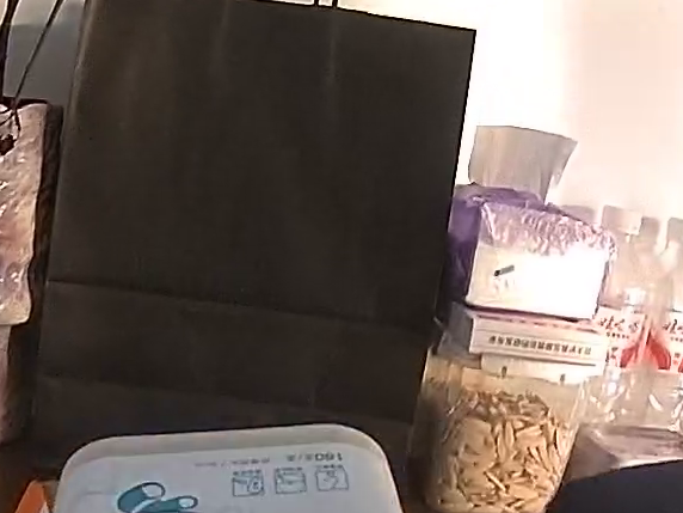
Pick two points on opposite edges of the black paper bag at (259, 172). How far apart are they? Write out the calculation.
True size ≈ 24.8 cm
Opposite edges: (64, 146), (451, 199)
Apparent size = √((451 − 64)² + (199 − 146)²) = 391 px
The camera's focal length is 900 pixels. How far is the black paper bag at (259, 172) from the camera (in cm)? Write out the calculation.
Depth = focal length × true size ÷ apparent size = 900 × 24.8 ÷ 391 = 57.1 cm
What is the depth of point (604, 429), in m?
0.639
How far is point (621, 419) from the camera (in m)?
0.671
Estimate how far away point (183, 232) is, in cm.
56.6
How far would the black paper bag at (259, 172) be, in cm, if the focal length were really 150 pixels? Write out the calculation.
Depth = focal length × true size ÷ apparent size = 150 × 24.8 ÷ 391 = 9.5 cm
